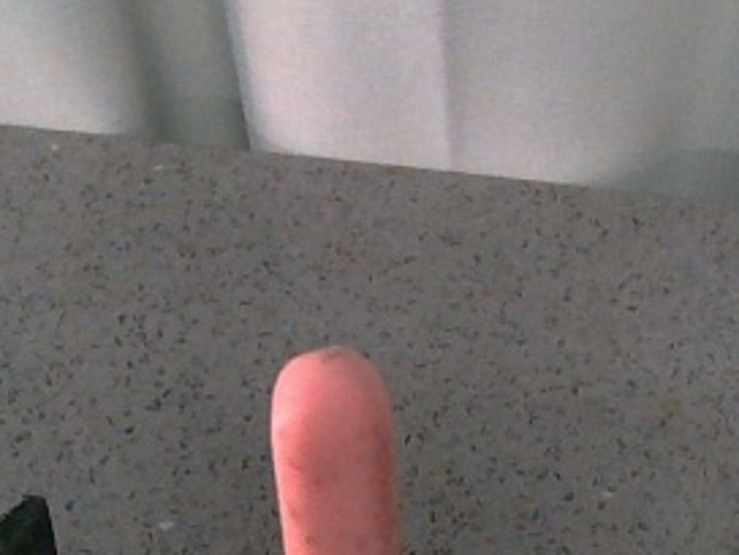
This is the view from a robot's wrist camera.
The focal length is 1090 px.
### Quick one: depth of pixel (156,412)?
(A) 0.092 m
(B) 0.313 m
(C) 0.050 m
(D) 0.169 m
B

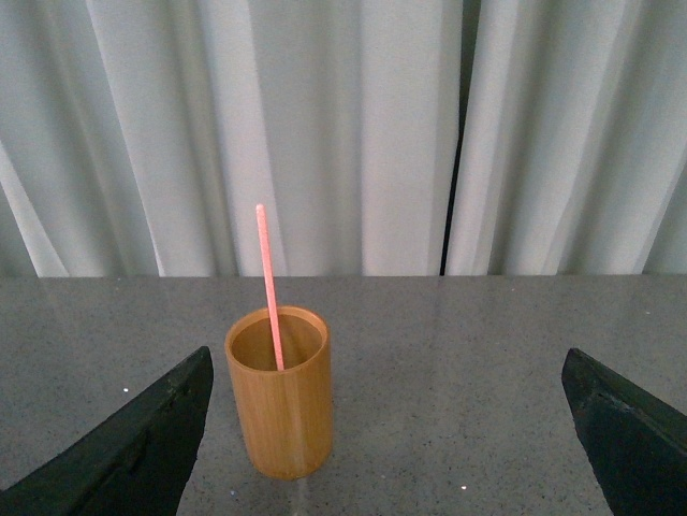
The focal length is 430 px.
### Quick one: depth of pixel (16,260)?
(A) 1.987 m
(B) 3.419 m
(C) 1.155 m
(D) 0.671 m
D

